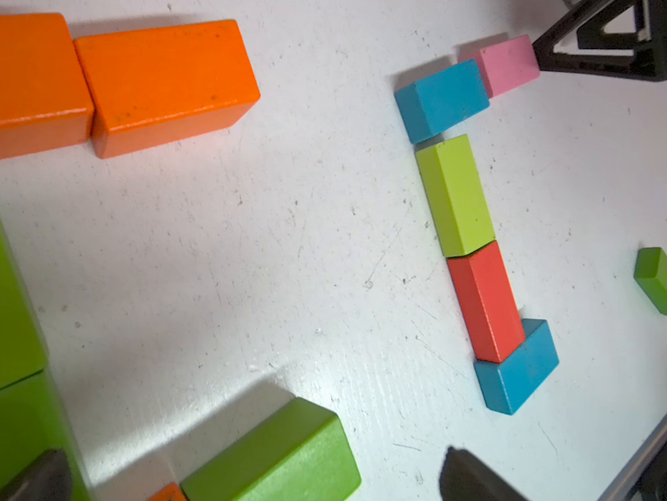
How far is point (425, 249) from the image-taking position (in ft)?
0.760

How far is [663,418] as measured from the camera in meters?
0.396

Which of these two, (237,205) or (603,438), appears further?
(603,438)

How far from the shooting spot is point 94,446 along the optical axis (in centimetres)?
11.8

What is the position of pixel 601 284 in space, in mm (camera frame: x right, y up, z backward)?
(201, -25, -352)

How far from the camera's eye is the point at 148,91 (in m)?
0.113

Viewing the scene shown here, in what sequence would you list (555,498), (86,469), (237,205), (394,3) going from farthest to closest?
(555,498) > (394,3) > (237,205) > (86,469)

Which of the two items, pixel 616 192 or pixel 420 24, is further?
pixel 616 192

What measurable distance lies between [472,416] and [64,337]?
0.726ft

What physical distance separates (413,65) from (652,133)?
1.043 feet

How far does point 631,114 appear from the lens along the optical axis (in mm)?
413

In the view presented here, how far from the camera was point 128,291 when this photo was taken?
12.9 centimetres

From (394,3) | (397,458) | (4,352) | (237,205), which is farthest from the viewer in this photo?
(394,3)

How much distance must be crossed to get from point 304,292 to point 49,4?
0.472ft

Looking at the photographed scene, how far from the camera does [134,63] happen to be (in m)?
0.111

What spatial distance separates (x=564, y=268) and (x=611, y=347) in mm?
83

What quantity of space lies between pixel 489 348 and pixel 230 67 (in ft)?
0.655

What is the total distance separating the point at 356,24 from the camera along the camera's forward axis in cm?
21.2

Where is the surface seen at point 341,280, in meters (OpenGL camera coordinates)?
(0.002, -0.014, -0.192)

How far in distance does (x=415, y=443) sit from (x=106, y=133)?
20.0cm

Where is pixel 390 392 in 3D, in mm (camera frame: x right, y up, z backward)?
(27, -67, -206)

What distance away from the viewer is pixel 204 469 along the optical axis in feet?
0.455

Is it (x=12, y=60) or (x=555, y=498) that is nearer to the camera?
(x=12, y=60)
